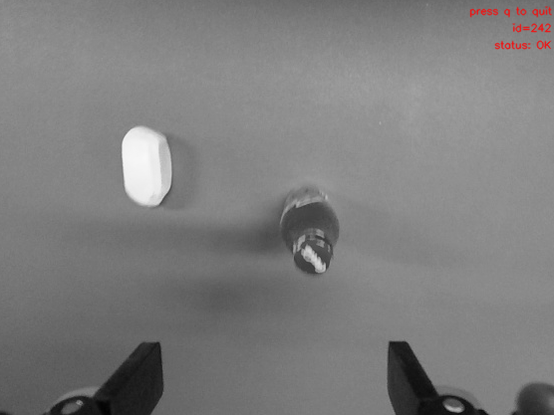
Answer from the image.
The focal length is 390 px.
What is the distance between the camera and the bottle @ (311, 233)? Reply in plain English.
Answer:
Approximately 10.3 inches.
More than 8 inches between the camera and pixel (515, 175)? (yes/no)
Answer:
Yes.
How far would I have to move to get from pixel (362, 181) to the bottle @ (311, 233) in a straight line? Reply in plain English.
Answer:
Somewhere around 7.1 inches.
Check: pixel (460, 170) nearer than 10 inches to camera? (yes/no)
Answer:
No.
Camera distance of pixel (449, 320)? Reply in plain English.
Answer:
It's about 17.6 inches away.
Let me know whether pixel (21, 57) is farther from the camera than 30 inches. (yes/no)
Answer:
No.
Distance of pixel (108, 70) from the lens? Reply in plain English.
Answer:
16.3 inches from the camera.
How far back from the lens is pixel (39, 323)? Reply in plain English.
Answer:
It's 18.5 inches away.
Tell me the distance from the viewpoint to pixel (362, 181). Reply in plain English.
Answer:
It's 16.7 inches away.
